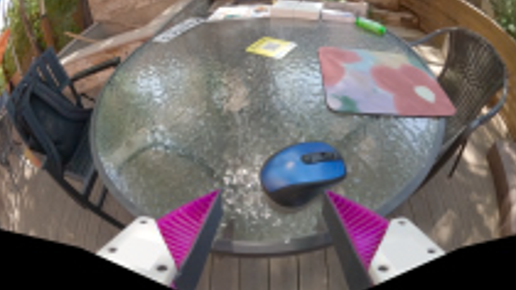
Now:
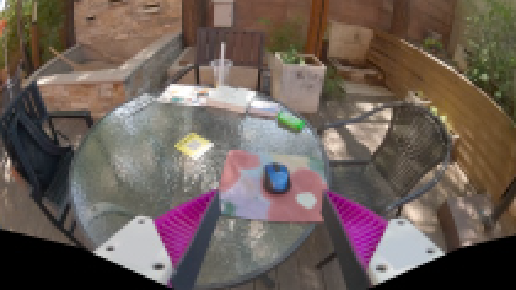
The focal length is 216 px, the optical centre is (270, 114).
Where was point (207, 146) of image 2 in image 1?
[289, 46]
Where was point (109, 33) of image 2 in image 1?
[128, 3]
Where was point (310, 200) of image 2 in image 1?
[429, 94]
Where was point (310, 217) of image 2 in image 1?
[437, 111]
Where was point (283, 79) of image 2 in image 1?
hidden
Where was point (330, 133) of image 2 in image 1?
hidden
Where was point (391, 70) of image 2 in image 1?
[426, 13]
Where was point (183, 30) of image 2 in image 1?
out of view
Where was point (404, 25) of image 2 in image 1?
out of view
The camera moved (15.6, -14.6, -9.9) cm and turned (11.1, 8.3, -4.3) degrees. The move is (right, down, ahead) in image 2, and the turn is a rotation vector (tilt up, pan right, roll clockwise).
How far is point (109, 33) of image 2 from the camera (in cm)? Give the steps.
Match in image 1: (128, 3)
Lens distortion: too large to triangulate
Depth by eye: about 282.7 cm
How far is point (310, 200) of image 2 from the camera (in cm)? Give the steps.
Match in image 1: (429, 94)
Lens distortion: too large to triangulate
Depth by eye: about 45.8 cm
